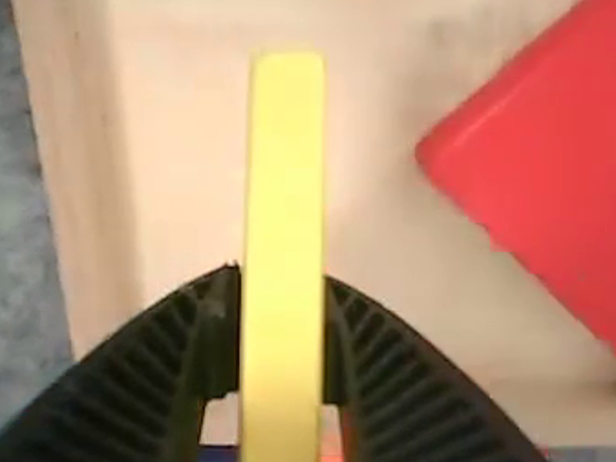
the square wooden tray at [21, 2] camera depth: 4.7 inches.
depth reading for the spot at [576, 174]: 5.4 inches.
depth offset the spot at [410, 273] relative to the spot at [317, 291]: 2.0 inches.
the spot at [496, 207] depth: 5.6 inches.
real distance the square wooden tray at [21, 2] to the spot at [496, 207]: 3.3 inches.
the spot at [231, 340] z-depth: 4.4 inches.
